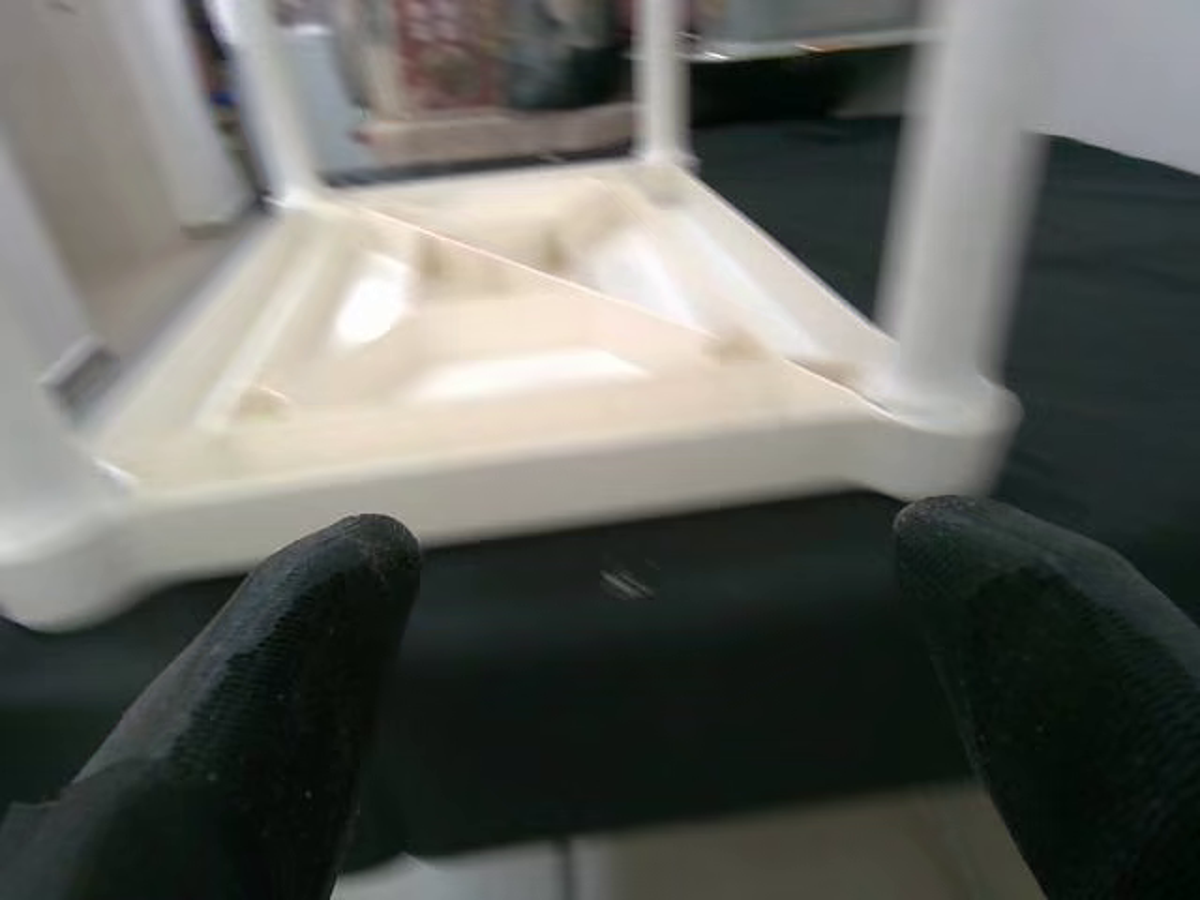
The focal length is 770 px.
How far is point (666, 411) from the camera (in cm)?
29.5
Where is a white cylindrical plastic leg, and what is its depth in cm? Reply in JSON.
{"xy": [664, 107], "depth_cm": 65.2}
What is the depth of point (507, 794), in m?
0.268
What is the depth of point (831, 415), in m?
0.281
